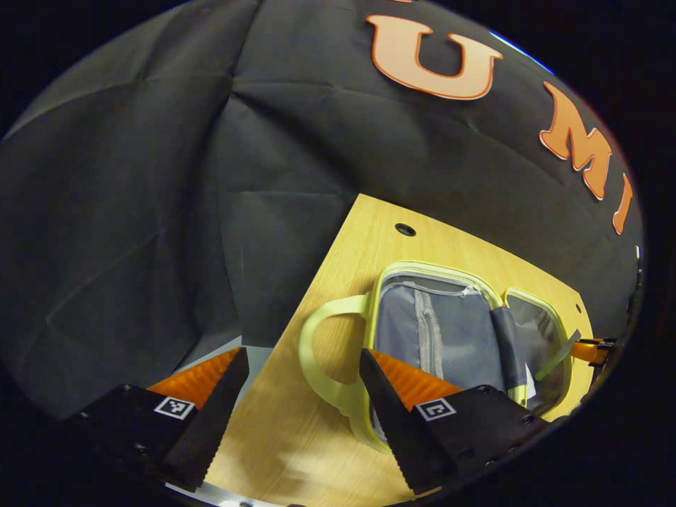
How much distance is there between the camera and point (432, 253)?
518 mm

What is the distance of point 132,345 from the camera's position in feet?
1.254

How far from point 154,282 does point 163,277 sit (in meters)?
0.033

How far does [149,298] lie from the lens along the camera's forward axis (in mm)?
435

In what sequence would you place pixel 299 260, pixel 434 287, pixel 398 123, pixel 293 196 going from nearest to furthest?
pixel 434 287 < pixel 398 123 < pixel 293 196 < pixel 299 260

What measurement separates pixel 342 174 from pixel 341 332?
52.5 centimetres

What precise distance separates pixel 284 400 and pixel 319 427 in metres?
0.051

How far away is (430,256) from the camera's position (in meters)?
0.504

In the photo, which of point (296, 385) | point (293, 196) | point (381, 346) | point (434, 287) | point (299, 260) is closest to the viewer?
point (296, 385)

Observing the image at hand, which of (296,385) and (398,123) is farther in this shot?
(398,123)

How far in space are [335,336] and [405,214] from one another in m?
0.504

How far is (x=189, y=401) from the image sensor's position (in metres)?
0.059

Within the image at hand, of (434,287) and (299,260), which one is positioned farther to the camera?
(299,260)

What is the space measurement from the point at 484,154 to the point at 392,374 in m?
0.617

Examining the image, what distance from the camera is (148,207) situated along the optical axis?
1.148ft

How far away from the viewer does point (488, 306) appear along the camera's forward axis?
316 millimetres

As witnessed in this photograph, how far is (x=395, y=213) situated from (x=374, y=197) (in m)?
0.091

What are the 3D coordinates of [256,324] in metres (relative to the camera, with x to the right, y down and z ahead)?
(-0.367, 0.373, 0.943)

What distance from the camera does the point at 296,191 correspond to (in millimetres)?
639

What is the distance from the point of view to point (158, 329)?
1.639 ft

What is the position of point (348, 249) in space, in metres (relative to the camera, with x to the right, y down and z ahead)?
(0.021, -0.009, 0.451)

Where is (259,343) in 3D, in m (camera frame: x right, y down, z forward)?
(-0.396, 0.538, 1.035)

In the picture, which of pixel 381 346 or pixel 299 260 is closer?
pixel 381 346
